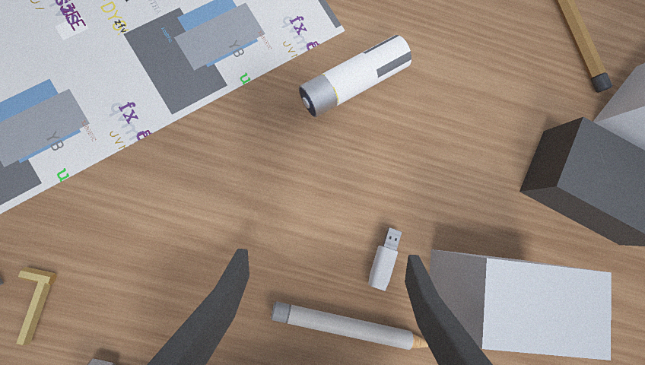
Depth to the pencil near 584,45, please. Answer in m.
0.241 m
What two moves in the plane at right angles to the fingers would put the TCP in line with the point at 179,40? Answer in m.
left 0.094 m; up 0.098 m
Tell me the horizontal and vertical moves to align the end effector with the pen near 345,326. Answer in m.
right 0.010 m; down 0.051 m
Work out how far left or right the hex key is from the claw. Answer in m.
left 0.154 m
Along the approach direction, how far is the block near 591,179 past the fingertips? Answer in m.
0.056 m
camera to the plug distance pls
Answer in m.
0.202 m
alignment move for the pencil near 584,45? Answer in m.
right 0.176 m; up 0.095 m
